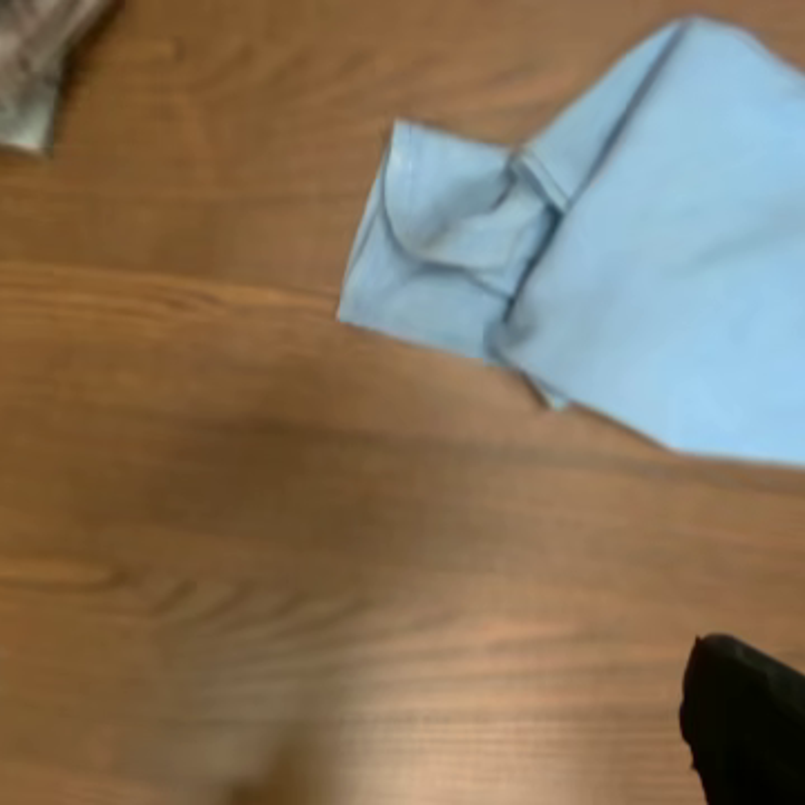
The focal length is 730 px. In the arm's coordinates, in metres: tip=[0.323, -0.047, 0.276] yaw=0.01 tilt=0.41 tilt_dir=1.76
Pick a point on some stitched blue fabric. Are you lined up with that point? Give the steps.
Stitched blue fabric: pixel (745, 260)
Where the gripper would land: (383, 443)
Gap right in the picture ≈ 0.172 m
Gap up in the picture ≈ 0.092 m
Picture right, in the arm's axes = (cos(yaw), sin(yaw)) = (cos(0.01), sin(0.01)) = (1.000, 0.010)
Picture up, in the arm's axes = (-sin(yaw), cos(yaw)) = (-0.010, 1.000)
Move = gap right · picture right + gap up · picture up = 0.172 · (1.000, 0.010) + 0.092 · (-0.010, 1.000) = (0.171, 0.094) m
New position = tip + move = (0.323, -0.047) + (0.171, 0.094) = (0.494, 0.047) m
Distance to move = √(0.171² + 0.094²) = 0.195 m
Lined up (within 0.02 m)? 0.195 ≥ 0.02, so no
